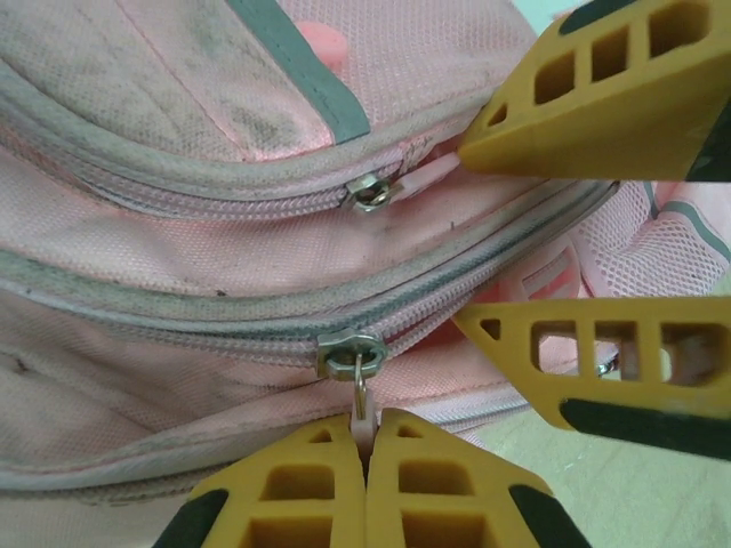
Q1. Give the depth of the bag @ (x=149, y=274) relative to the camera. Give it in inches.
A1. 3.1 inches

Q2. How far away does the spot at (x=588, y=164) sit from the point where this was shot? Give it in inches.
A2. 4.5 inches

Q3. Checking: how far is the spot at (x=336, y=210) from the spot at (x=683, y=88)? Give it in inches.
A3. 2.8 inches

